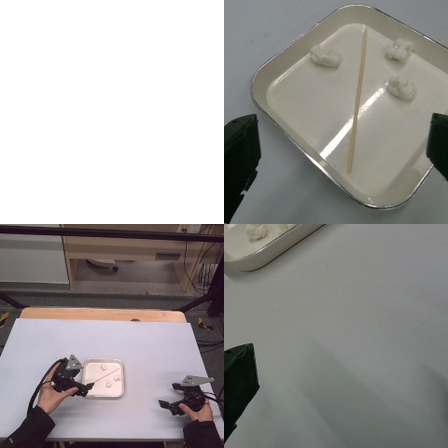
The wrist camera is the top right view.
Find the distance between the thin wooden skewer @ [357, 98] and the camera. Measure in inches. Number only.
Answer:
7.0
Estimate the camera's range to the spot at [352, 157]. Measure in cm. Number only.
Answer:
15.5
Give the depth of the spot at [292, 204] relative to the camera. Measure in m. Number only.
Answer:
0.140
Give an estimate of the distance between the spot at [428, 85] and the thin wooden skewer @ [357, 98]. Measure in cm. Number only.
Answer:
6.5
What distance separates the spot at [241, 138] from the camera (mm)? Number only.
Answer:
74
